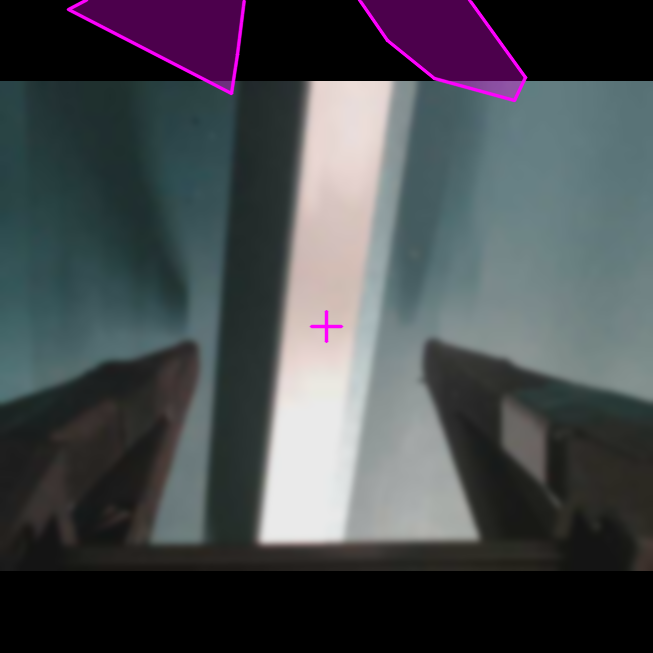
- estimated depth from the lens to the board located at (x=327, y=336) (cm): 17
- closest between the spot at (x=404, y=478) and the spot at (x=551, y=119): spot at (x=551, y=119)
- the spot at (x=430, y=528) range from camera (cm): 20
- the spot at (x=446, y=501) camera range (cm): 20
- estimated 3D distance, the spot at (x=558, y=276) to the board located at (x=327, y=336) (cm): 7
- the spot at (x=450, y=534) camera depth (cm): 20
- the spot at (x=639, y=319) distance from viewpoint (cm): 18
